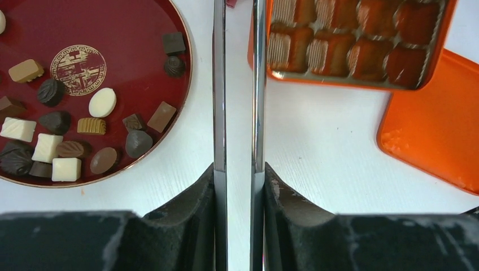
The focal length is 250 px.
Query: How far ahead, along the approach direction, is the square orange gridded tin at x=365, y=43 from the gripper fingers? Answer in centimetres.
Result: 14.5 cm
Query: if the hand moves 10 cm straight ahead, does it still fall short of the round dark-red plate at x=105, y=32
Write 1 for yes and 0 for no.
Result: 1
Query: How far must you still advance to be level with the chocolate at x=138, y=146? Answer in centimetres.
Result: 9.8 cm
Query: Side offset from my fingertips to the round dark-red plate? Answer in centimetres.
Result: left: 18.3 cm
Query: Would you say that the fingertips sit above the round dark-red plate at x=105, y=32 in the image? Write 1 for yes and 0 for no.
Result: 0
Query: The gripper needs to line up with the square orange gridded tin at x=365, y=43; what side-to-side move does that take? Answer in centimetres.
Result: right: 12.5 cm
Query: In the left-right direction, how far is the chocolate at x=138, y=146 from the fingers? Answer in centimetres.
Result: left: 12.4 cm
